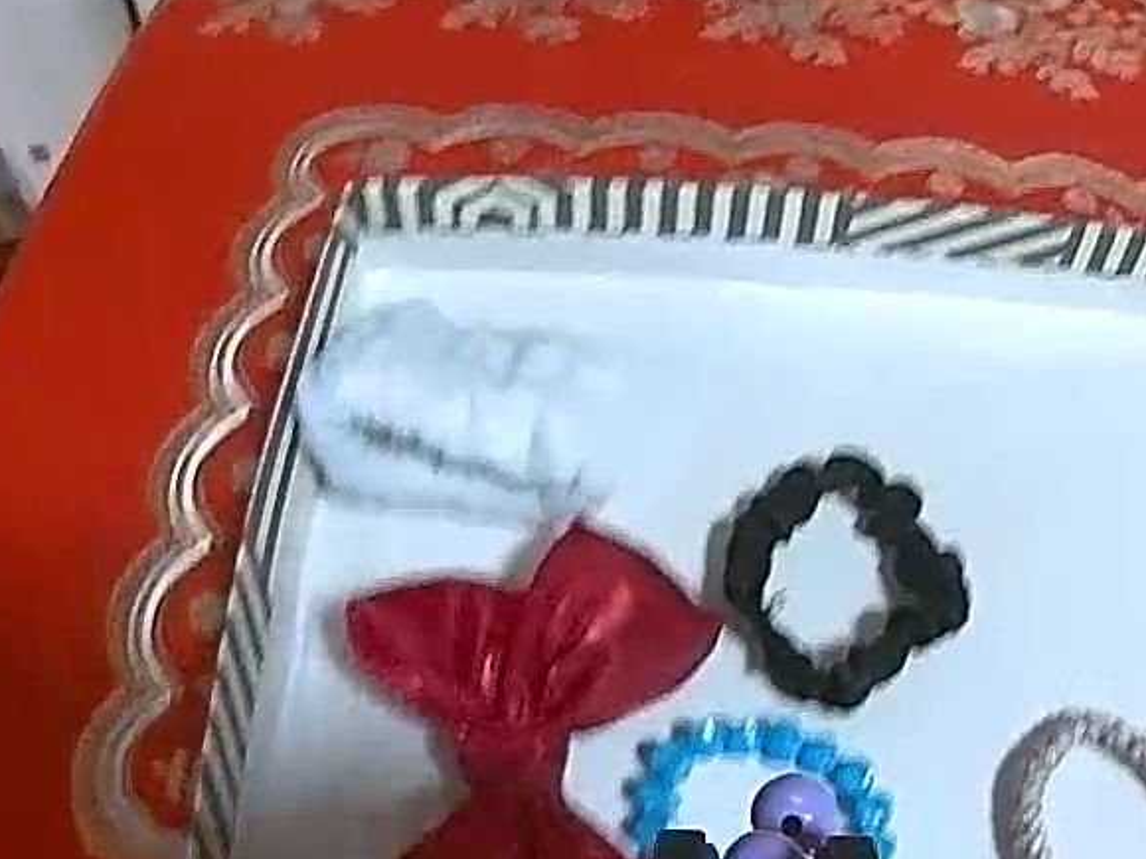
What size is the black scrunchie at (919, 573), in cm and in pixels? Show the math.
Actual size ~ 6.0 cm
Edges: (765, 486), (902, 664)
Size in the image = sqrt((902 - 765)**2 + (664 - 486)**2) = 225 px
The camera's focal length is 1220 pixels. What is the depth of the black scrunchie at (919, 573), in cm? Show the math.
Depth = focal length * actual size / size in the image = 1220 * 6.0 / 225 = 32.5 cm
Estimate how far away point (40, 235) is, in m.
0.36
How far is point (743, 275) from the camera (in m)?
0.36
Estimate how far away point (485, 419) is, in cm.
29.1
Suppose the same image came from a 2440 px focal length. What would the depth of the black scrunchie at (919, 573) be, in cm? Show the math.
Depth = focal length * actual size / size in the image = 2440 * 6.0 / 225 = 65.1 cm
